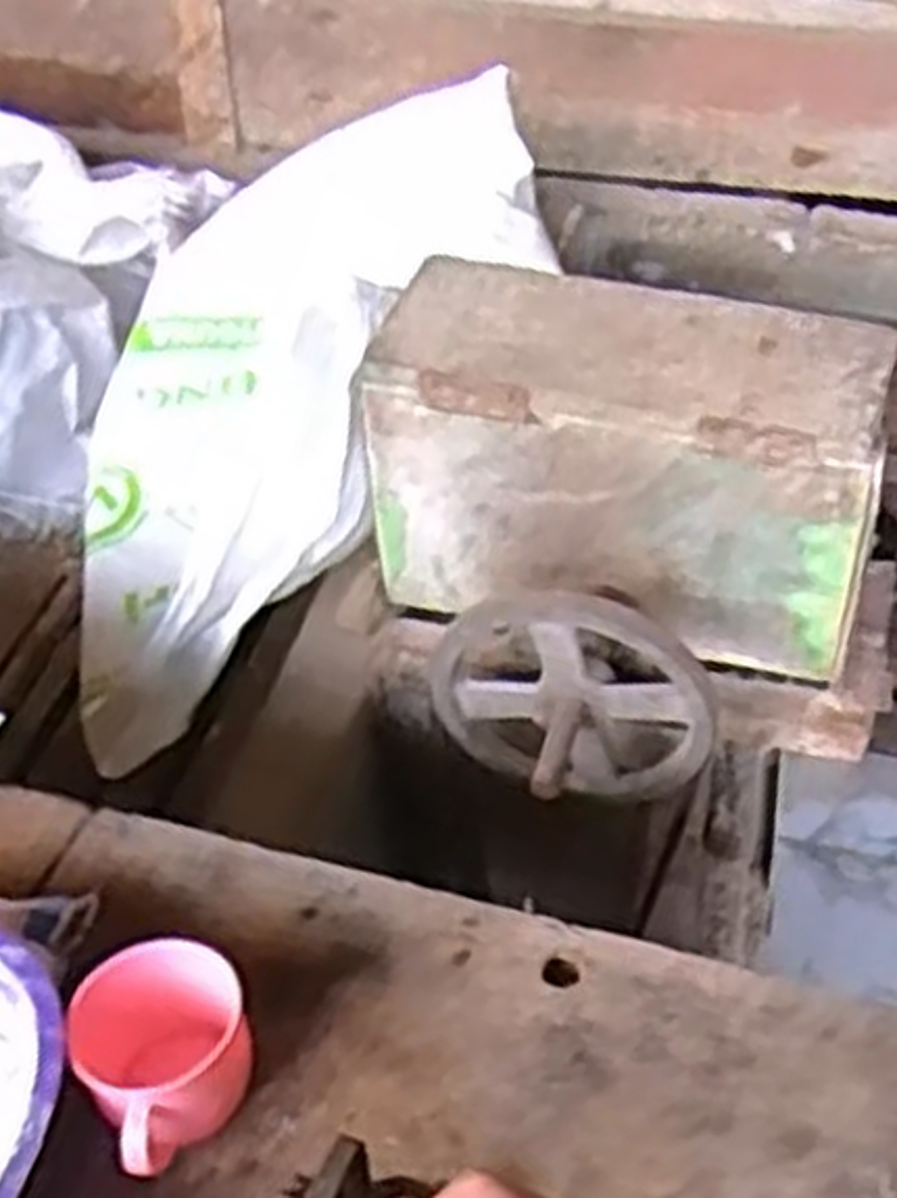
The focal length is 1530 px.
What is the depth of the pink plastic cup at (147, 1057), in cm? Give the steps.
Edge pixels: (160, 937), (158, 1175)
Real size ~ 10.7 cm
Size in the image = sqrt((160 - 158)**2 + (1175 - 937)**2) = 238 px
Distance from the camera = focal length * real size / size in the image = 1530 * 10.7 / 238 = 68.8 cm
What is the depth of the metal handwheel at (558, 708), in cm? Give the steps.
Edge pixels: (428, 692), (714, 693)
Real size ~ 19.5 cm
Size in the image = sqrt((714 - 428)**2 + (693 - 692)**2) = 286 px
Distance from the camera = focal length * real size / size in the image = 1530 * 19.5 / 286 = 104.3 cm
